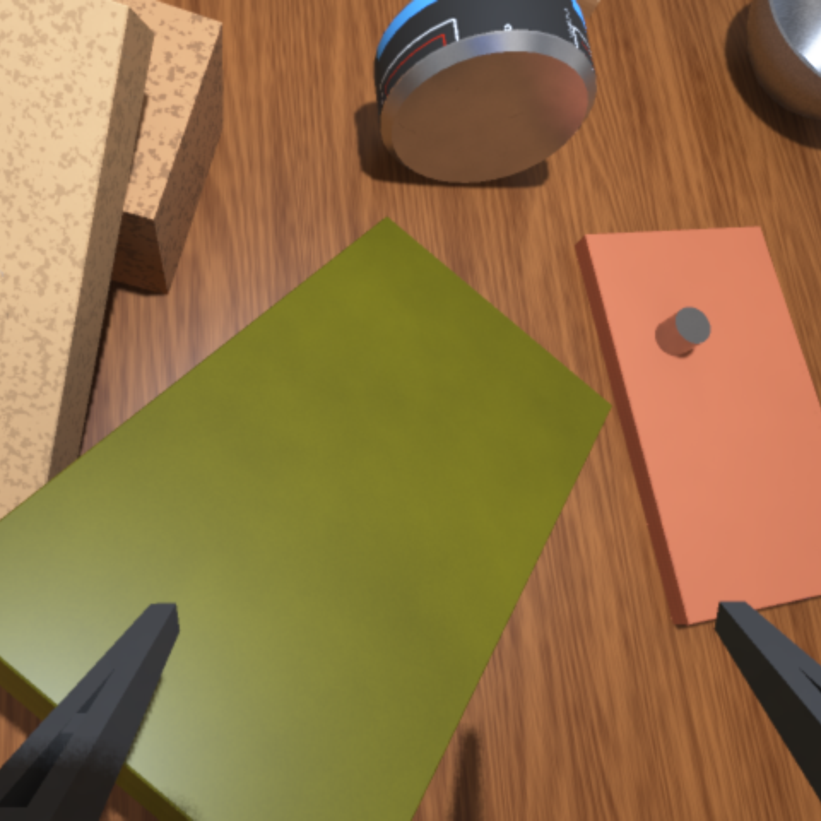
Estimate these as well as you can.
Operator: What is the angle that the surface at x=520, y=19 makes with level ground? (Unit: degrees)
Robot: 3 degrees
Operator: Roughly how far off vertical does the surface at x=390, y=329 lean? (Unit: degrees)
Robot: 69 degrees
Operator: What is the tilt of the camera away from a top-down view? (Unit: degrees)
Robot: 22 degrees
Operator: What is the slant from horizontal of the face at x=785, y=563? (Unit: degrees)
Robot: 0 degrees
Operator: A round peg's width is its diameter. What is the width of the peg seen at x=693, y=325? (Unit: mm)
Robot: 17mm
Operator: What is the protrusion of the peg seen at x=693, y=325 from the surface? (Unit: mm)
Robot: 15mm
